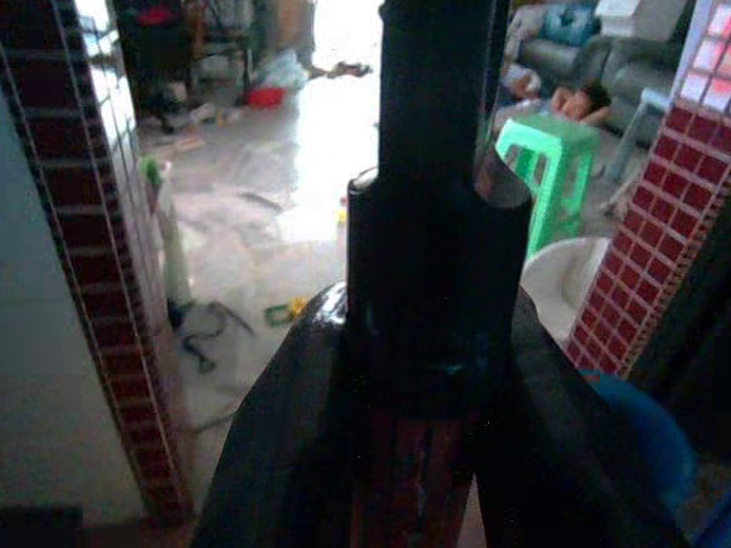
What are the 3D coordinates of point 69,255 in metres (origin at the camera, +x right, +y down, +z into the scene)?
(-0.328, -0.021, 0.544)

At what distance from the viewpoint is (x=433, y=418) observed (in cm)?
6.7

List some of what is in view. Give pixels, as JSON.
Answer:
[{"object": "person", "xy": [573, 103]}]

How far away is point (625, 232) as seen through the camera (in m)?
0.971

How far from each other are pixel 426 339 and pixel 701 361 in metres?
1.126

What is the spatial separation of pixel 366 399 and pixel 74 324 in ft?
2.101

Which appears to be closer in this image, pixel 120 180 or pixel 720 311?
pixel 120 180

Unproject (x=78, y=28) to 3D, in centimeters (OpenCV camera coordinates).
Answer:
(-25.2, -21.6, 43.2)

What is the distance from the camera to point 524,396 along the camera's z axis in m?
0.061

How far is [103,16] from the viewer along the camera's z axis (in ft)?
1.720

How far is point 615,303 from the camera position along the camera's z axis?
3.293 ft

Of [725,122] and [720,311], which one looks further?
[720,311]

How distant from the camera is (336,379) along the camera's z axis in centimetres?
6.7

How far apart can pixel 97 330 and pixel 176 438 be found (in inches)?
10.47

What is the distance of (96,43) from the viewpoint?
48.0 centimetres

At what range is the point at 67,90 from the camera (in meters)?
0.452

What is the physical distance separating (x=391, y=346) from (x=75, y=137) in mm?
520

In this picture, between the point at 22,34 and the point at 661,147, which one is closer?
the point at 22,34
